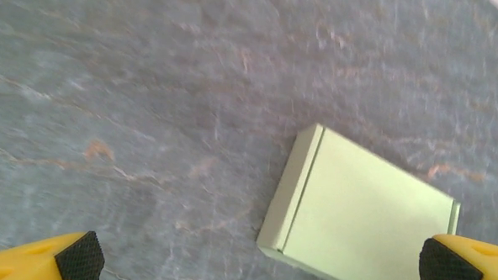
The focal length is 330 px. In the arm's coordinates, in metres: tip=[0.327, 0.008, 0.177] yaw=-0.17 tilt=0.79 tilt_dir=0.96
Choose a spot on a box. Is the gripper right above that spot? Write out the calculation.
Box: pixel (351, 219)
Going straight down, the gripper lands at: (174, 225)
Gap right in the picture ~ 0.124 m
Gap up in the picture ~ 0.003 m
Picture right, in the arm's axes = (cos(yaw), sin(yaw)) = (cos(-0.17), sin(-0.17)) = (0.986, -0.169)
Picture up, in the arm's axes = (-sin(yaw), cos(yaw)) = (0.169, 0.986)
Move = gap right * picture right + gap up * picture up = 0.124 * (0.986, -0.169) + 0.003 * (0.169, 0.986) = (0.123, -0.018) m
Goal = tip + move = (0.327, 0.008) + (0.123, -0.018) = (0.450, -0.010) m
Length of the move = sqrt(0.123**2 + (-0.018)**2) = 0.124 m
Lined up (within 0.02 m)? 0.124 >= 0.02, so no
